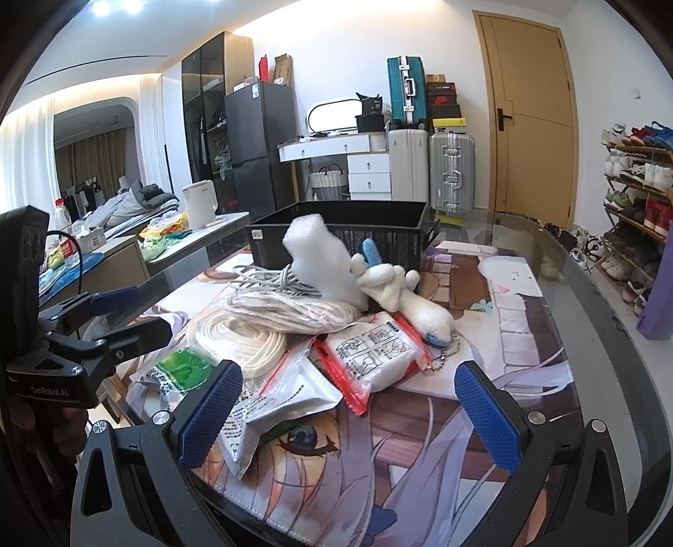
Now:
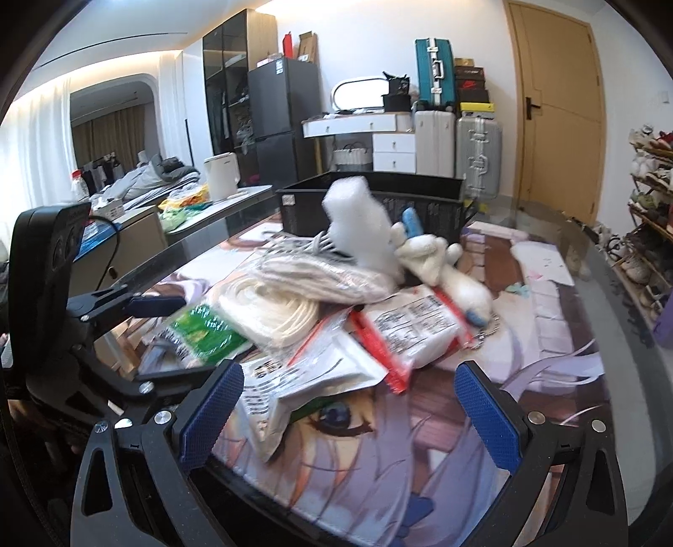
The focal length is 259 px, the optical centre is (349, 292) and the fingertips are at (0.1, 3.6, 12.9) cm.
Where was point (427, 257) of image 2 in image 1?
[386, 285]
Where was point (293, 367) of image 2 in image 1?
[263, 395]
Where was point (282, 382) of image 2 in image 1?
[253, 409]
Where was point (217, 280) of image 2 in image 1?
[195, 313]
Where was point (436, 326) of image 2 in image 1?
[393, 351]
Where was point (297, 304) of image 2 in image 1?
[266, 336]
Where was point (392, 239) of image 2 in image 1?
[352, 269]
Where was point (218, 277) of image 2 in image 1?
[196, 309]
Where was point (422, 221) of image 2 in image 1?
[381, 251]
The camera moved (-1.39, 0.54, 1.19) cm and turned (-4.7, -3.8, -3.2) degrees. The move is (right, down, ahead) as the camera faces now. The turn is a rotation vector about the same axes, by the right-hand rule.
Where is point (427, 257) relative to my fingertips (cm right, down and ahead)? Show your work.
Match in image 1: (386, 285)
Lens distortion: too large to triangulate
Depth by eye ≈ 16.7 cm
Right of the camera ≈ 5.2 cm
Down from the camera ≈ -2.3 cm
From the fingertips = (right, down, depth) − fingertips = (5.2, -2.3, 16.7) − (0.1, 3.6, 12.9) = (5.1, -5.9, 3.8) cm
Between the fingers? no
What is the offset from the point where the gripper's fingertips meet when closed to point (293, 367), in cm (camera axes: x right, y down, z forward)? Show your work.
Match in image 1: (263, 395)
Lens distortion: too large to triangulate
Depth by eye ≈ 12.7 cm
Right of the camera ≈ -2.9 cm
Down from the camera ≈ 3.9 cm
From the fingertips = (right, down, depth) − fingertips = (-2.9, 3.9, 12.7) − (0.1, 3.6, 12.9) = (-3.0, 0.3, -0.2) cm
Between the fingers? maybe
